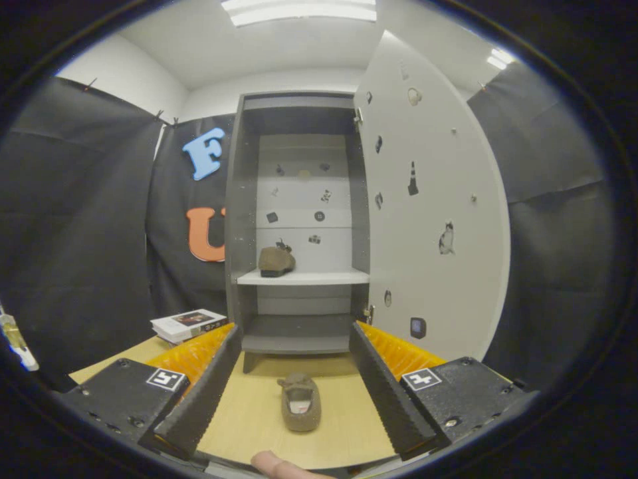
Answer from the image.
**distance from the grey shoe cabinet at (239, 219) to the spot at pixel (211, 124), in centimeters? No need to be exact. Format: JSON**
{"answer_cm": 94}

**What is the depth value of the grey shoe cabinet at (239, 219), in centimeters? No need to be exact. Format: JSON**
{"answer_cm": 56}

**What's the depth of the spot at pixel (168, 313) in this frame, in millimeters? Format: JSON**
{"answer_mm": 873}

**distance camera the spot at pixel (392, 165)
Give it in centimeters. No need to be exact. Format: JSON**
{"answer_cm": 38}

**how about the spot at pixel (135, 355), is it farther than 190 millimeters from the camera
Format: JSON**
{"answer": true}

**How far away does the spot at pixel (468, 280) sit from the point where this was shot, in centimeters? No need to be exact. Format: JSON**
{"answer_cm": 20}

